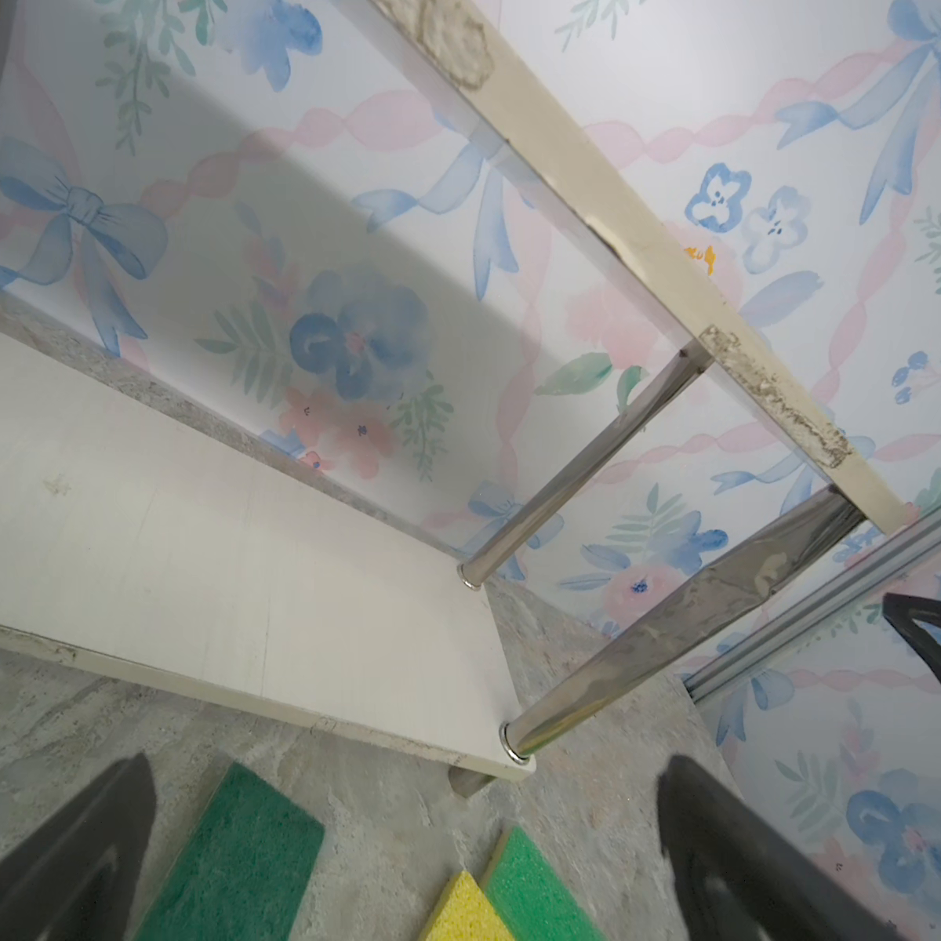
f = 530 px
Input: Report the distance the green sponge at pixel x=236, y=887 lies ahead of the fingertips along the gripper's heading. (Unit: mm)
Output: The approach-axis offset between the TCP and the green sponge at pixel x=236, y=887 is 95 mm.
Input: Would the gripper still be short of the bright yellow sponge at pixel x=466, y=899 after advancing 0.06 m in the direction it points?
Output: Yes.
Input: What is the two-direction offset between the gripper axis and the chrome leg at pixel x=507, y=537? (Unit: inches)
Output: The alignment correction needed for the chrome leg at pixel x=507, y=537 in the gripper's frame is 4.0 in to the right and 6.8 in down.
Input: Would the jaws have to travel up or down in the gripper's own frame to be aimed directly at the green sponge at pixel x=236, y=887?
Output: For pointing at the green sponge at pixel x=236, y=887, the required vertical shift in the gripper's own frame is down.
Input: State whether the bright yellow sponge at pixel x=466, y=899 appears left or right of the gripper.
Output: Horizontally, the bright yellow sponge at pixel x=466, y=899 is offset from the gripper to the right.
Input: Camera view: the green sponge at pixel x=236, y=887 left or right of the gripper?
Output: To line up with the green sponge at pixel x=236, y=887, the gripper must shift left.
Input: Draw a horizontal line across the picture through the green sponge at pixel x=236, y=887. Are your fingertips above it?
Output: Yes.
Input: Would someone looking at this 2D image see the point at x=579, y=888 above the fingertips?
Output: No.
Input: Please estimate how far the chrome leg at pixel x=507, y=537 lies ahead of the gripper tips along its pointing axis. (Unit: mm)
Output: For the fingertips to be even with the chrome leg at pixel x=507, y=537, the arm must advance 354 mm.
